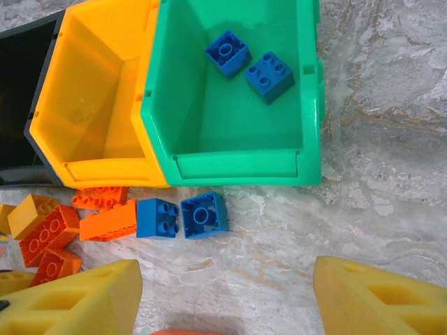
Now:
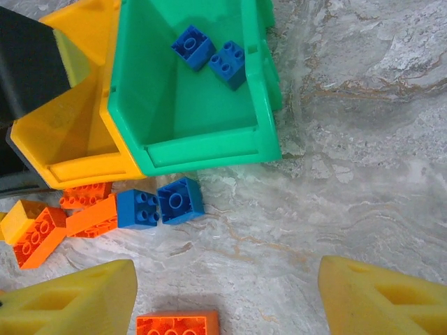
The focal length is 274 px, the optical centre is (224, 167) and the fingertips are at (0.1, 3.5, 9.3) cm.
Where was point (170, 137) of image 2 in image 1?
[197, 146]
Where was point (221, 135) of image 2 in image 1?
[259, 154]
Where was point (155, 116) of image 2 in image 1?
[184, 123]
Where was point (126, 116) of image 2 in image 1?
[159, 123]
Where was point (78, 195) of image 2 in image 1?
[92, 195]
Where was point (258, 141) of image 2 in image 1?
[299, 164]
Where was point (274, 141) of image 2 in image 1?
[316, 166]
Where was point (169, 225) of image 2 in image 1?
[190, 239]
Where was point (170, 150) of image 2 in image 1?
[201, 163]
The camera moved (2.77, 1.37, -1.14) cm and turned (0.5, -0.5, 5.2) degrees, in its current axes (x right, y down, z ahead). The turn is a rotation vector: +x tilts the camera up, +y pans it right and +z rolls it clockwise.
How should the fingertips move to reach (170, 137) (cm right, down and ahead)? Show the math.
In image 1: (197, 146)
Lens distortion: small
With the camera's turn undone = (197, 146) rotated by (-0.5, 0.5, -5.2) degrees = (198, 151)
Disparity in x = 198 - 170 = 28 px
Pixels from centre = 198 - 224 = -26 px
Depth = (focal length · move right - pixels from centre · move ahead) / disparity = (274 · 2.77 - (-26) · (-1.14)) / 28 = (758.98 - 29.64) / 28 = 729.34 / 28 = 26.0 cm
Right of the camera = (x - centre x) · depth / focal length = (170 - 224) · 26.0 / 274 = -5.1 cm
Down from the camera = (y - centre y) · depth / focal length = (137 - 167) · 26.0 / 274 = -2.8 cm
From the fingertips = (right, down, depth) - fingertips = (-5.1, -2.8, 26.0) - (0.1, 3.5, 9.3) = (-5.2, -6.3, 16.7) cm
Would closing now pinch that exact spot? no
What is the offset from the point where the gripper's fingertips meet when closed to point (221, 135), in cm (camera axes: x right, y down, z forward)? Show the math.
In image 1: (259, 154)
Lens distortion: small
With the camera's turn undone = (259, 154) rotated by (-0.5, 0.5, -5.2) degrees = (260, 153)
Disparity in x = 260 - 221 = 39 px
Pixels from centre = 260 - 224 = 36 px
Depth = (focal length · move right - pixels from centre · move ahead) / disparity = (274 · 2.77 - 36 · (-1.14)) / 39 = (758.98 - (-41.04)) / 39 = 800.02 / 39 = 20.5 cm
Right of the camera = (x - centre x) · depth / focal length = (221 - 224) · 20.5 / 274 = -0.2 cm
Down from the camera = (y - centre y) · depth / focal length = (135 - 167) · 20.5 / 274 = -2.4 cm
From the fingertips = (right, down, depth) - fingertips = (-0.2, -2.4, 20.5) - (0.1, 3.5, 9.3) = (-0.3, -5.9, 11.2) cm
Would closing now pinch that exact spot? no
